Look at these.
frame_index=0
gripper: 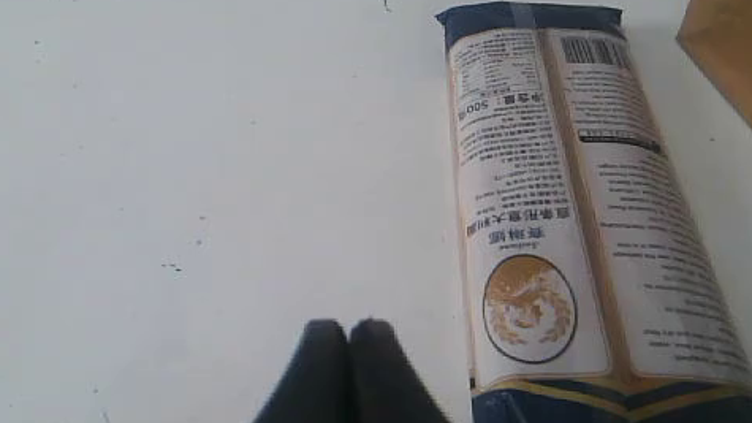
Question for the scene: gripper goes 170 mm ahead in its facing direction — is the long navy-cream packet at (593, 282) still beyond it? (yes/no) no
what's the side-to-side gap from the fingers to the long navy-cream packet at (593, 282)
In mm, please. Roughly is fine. right 82 mm
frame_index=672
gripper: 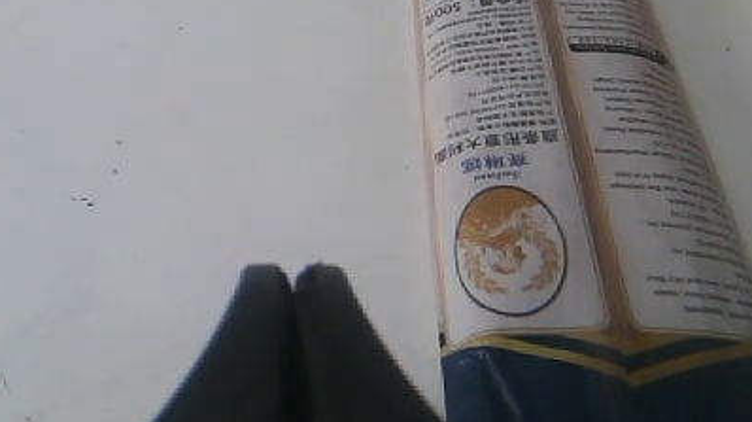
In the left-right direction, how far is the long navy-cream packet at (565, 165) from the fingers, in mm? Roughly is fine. right 81 mm
